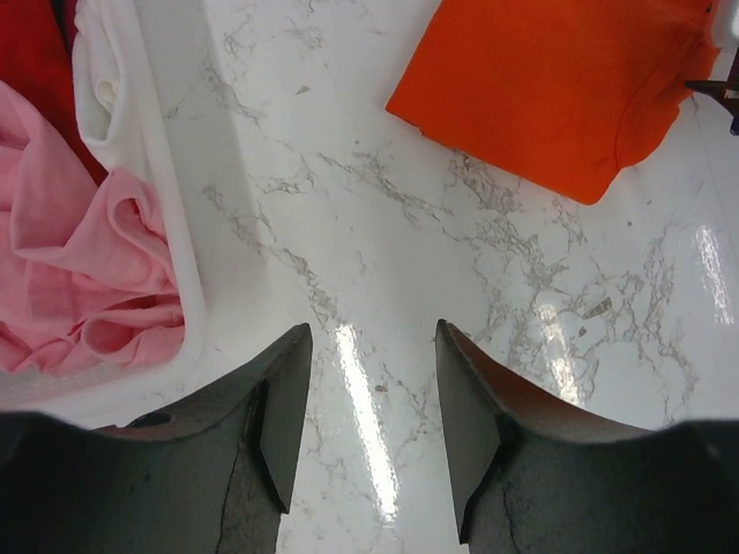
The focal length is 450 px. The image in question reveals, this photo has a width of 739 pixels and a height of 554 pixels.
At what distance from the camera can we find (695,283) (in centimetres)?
35.1

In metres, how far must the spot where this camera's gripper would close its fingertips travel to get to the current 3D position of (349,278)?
0.218

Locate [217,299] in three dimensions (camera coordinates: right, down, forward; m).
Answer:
(-0.130, 0.017, 0.371)

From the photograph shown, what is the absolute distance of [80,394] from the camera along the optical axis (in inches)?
10.53

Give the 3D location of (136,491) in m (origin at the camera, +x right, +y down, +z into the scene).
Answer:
(-0.026, 0.023, 0.049)

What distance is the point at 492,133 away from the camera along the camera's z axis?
330mm

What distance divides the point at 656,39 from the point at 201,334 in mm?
354

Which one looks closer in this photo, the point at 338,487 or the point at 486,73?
the point at 486,73

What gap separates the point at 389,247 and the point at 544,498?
313 millimetres

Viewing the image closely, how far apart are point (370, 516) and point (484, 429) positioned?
1.073 feet

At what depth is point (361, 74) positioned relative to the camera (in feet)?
1.199

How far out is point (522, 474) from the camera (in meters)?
0.063

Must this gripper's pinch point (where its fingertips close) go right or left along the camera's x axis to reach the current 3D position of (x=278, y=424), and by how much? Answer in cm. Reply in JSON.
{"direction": "left", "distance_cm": 2.0}

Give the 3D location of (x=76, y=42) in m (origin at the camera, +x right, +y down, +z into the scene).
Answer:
(-0.176, -0.139, 0.263)

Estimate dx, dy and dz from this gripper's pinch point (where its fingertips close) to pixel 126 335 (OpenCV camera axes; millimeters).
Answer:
(-155, 17, 133)

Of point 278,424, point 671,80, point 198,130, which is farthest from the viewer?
point 198,130

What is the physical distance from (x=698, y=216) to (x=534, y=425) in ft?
1.202

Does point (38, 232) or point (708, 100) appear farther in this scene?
point (708, 100)

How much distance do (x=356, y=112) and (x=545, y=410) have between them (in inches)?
12.93

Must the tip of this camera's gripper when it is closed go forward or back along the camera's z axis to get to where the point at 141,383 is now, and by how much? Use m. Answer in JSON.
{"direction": "forward", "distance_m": 0.118}

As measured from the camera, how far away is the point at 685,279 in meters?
0.351

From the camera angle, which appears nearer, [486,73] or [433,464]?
[486,73]

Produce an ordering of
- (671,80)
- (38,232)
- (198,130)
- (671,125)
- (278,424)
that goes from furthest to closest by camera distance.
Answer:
(198,130) → (671,125) → (671,80) → (38,232) → (278,424)

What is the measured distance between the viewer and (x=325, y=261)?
0.367 m

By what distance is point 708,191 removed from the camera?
350 mm

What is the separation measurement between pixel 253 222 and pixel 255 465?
30.8 centimetres

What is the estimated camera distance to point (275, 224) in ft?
1.211
